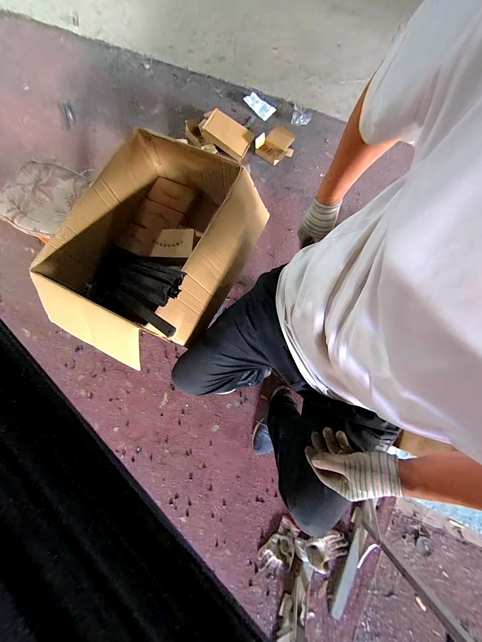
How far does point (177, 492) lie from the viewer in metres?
0.882

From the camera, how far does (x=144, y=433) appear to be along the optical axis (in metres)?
0.941

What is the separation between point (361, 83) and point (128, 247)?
68.95 inches

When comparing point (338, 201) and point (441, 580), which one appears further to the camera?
point (441, 580)

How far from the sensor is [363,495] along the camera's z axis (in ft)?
1.181

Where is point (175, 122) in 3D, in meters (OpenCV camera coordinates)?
(-0.413, -1.257, 1.378)

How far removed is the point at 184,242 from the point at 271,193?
2.720 feet

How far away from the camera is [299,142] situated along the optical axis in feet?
4.247

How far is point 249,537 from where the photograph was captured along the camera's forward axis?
0.843m

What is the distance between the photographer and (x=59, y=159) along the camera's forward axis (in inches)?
55.08

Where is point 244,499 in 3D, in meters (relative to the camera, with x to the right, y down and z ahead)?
(0.014, 0.724, 0.880)

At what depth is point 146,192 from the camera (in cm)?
70.4

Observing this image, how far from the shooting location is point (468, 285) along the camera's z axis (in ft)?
0.472

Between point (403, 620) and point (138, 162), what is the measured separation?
5.881ft

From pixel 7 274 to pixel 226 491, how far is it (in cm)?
152.0

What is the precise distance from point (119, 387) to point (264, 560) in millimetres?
888

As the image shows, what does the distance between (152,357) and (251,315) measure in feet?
2.396

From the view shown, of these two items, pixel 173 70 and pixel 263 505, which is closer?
pixel 263 505

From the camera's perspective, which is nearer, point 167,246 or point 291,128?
point 167,246

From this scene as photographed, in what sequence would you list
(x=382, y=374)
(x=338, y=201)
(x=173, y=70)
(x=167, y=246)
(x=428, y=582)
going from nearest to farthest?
(x=382, y=374), (x=338, y=201), (x=167, y=246), (x=428, y=582), (x=173, y=70)

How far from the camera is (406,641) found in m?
0.767

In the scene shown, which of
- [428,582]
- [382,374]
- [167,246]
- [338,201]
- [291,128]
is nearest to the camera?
[382,374]

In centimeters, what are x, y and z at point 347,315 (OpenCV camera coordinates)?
(14.8, -0.8, 30.2)
